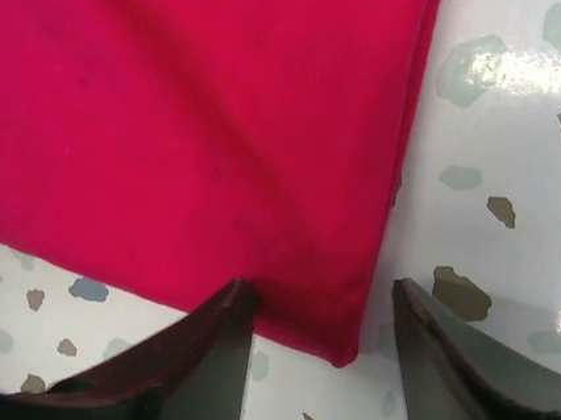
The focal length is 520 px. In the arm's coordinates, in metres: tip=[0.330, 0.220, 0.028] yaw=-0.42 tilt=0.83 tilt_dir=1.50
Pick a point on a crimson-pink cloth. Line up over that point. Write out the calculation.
Crimson-pink cloth: pixel (156, 98)
Spot straight below the gripper: (328, 286)
Error right in the picture ~ -0.054 m
Error up in the picture ~ 0.056 m
Picture right, in the arm's axes = (cos(yaw), sin(yaw)) = (cos(-0.42), sin(-0.42)) = (0.913, -0.408)
Picture up, in the arm's axes = (-sin(yaw), cos(yaw)) = (0.408, 0.913)
Move = error right * picture right + error up * picture up = -0.054 * (0.913, -0.408) + 0.056 * (0.408, 0.913) = (-0.026, 0.073) m
New position = tip + move = (0.330, 0.220) + (-0.026, 0.073) = (0.304, 0.293) m
Length of the move = sqrt((-0.026)**2 + 0.073**2) = 0.077 m
Already lined up (within 0.02 m)? 0.077 >= 0.02, so no
